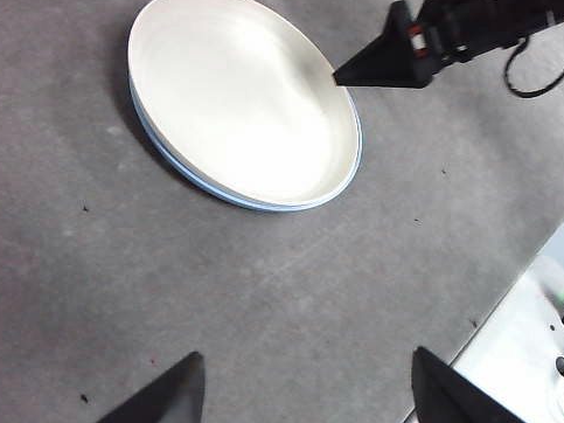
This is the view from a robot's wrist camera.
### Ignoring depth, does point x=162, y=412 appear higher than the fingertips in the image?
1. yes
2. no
2

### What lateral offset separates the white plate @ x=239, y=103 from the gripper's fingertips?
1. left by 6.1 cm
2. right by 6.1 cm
1

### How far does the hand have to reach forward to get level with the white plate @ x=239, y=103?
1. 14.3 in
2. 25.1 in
1

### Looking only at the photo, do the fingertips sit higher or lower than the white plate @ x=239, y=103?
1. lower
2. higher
1

